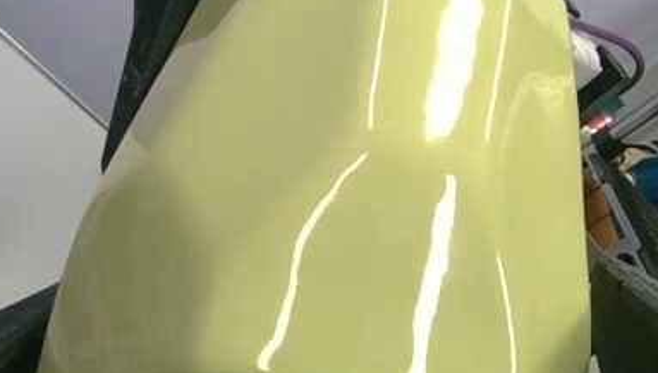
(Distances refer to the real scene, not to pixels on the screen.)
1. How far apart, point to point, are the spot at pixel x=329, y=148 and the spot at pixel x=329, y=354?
around 27 millimeters
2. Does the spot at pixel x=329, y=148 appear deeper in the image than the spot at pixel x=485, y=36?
no
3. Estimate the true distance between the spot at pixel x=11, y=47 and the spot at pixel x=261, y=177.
around 770 millimeters
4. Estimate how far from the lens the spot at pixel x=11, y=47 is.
around 779 millimeters
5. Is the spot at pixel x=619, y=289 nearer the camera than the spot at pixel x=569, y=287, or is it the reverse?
the spot at pixel x=569, y=287
